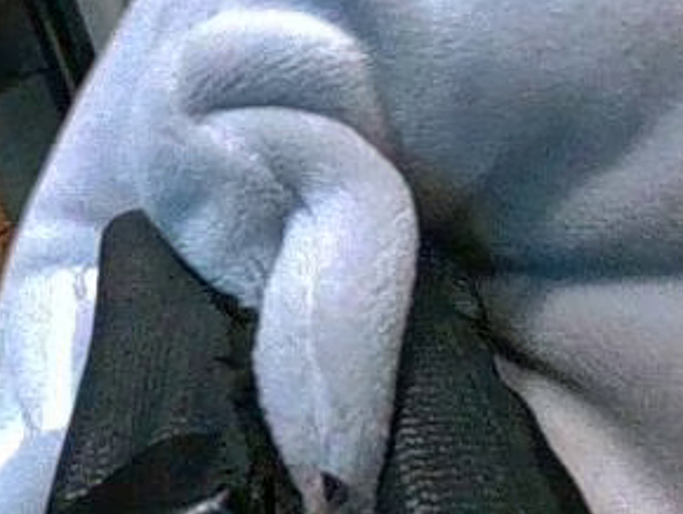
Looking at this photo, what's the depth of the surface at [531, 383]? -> 8.5 cm
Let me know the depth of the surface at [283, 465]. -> 6.2 cm
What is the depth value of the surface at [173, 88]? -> 7.5 cm
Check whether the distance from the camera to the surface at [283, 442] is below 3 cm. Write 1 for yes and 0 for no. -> 0
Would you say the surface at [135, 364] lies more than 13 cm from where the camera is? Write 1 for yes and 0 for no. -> 0
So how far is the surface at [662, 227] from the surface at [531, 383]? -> 1.7 cm
